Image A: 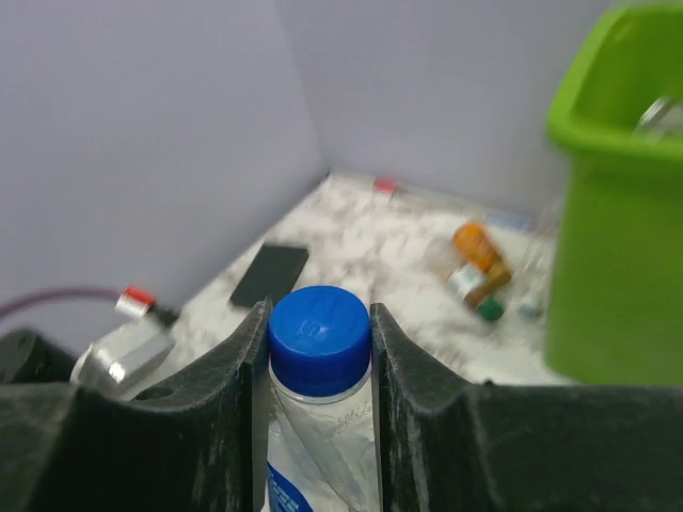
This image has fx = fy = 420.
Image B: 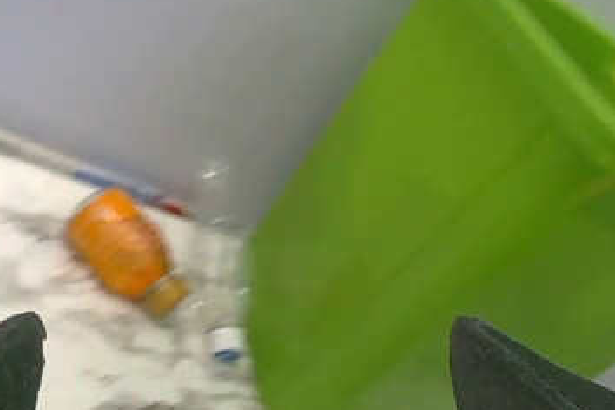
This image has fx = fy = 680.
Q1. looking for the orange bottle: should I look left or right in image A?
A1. right

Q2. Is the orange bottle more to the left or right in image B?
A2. left

